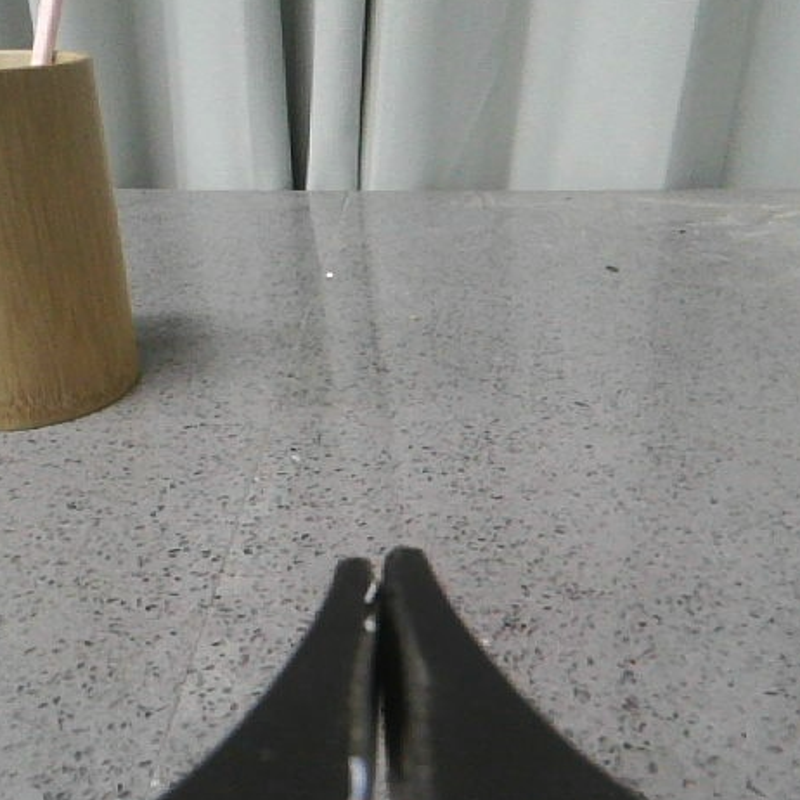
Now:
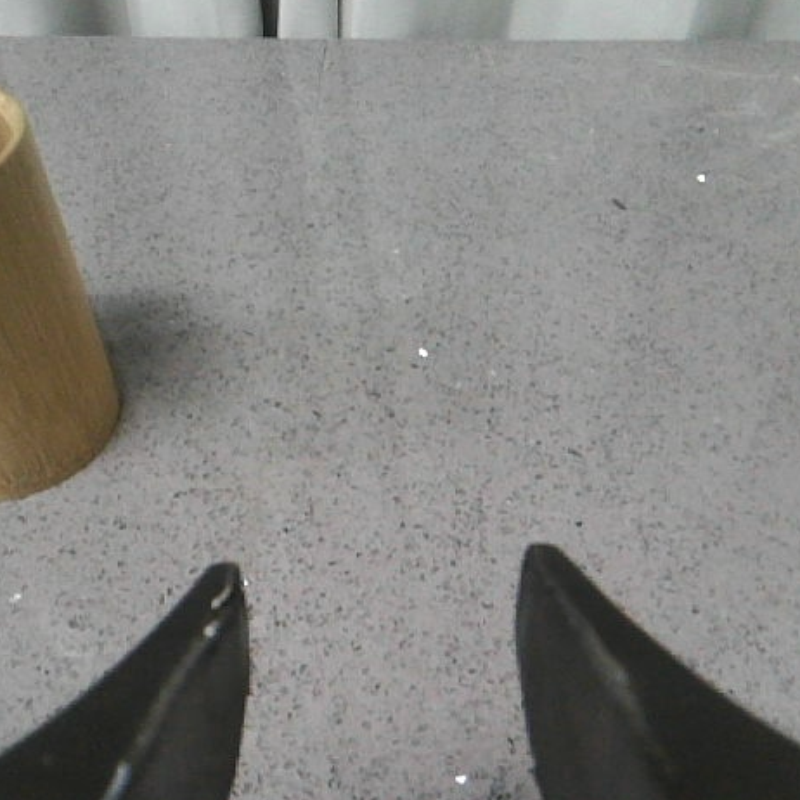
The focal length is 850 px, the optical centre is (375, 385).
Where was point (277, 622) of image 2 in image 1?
[280, 506]
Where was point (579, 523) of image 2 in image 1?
[588, 446]
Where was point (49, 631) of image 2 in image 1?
[46, 510]
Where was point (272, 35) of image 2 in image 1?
[301, 187]
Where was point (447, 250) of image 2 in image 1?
[454, 293]
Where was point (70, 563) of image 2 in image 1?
[75, 468]
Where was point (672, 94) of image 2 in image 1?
[654, 214]
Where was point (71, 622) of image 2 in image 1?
[69, 505]
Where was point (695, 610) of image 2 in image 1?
[713, 500]
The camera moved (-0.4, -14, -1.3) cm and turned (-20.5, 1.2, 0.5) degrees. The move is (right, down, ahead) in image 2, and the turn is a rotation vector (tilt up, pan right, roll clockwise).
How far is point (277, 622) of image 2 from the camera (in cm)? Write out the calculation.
Same point in image 1: (280, 506)
Lens distortion: small
Corrected for the turn = (280, 506) rotated by (20.5, -1.2, -0.5) degrees = (260, 199)
Shift in y = 199 - 622 = -423 px
Pixels from centre = 199 - 385 = -186 px
Depth = (focal length * move down - pixels from centre * move ahead) / shift = (850 * (-14) - (-186) * (-1.3)) / (-423) = (-11900 - 241.8) / (-423) = -12141.8 / (-423) = 28.7 cm
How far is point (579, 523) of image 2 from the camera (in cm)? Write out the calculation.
Same point in image 1: (588, 446)
Lens distortion: small
Corrected for the turn = (588, 446) rotated by (20.5, -1.2, -0.5) degrees = (576, 133)
Shift in y = 133 - 523 = -390 px
Pixels from centre = 133 - 385 = -252 px
Depth = (focal length * move down - pixels from centre * move ahead) / shift = (850 * (-14) - (-252) * (-1.3)) / (-390) = (-11900 - 327.6) / (-390) = -12227.6 / (-390) = 31.4 cm
